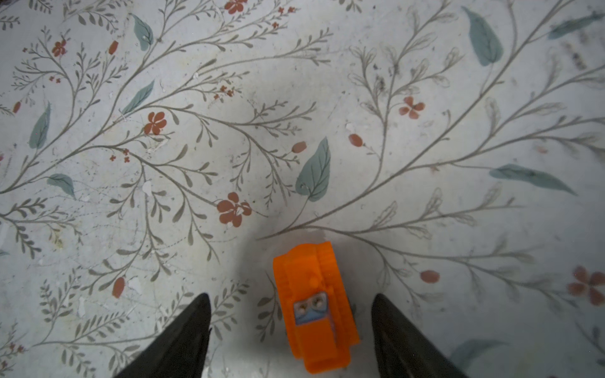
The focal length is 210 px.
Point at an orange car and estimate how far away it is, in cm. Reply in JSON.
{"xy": [318, 315], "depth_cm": 7.4}
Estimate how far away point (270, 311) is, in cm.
10.9
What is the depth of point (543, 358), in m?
0.089
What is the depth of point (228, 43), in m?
0.136
